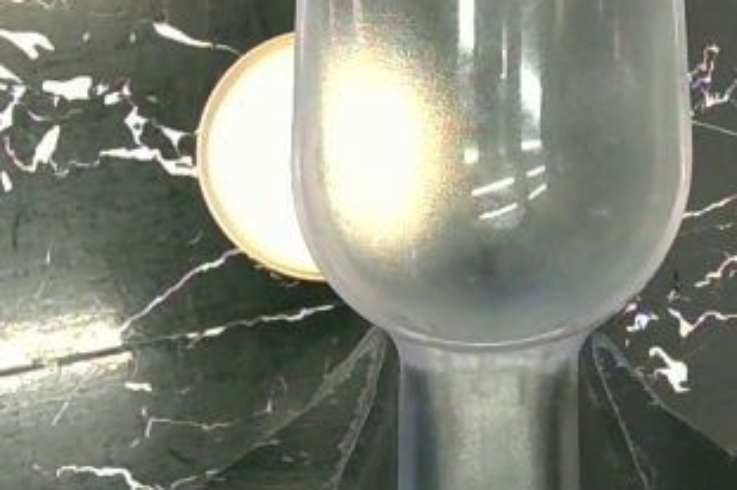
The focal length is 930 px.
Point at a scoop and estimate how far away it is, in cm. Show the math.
Location: (489, 100)
Edge pixels: (302, 224), (676, 224)
Span in pixels = 676 - 302 = 374 px
Physical span: about 5.6 cm
Depth = focal length * physical span / span in pixels = 930 * 5.6 / 374 = 13.9 cm
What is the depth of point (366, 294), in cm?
13.5
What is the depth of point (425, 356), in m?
0.132
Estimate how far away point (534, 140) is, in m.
0.138
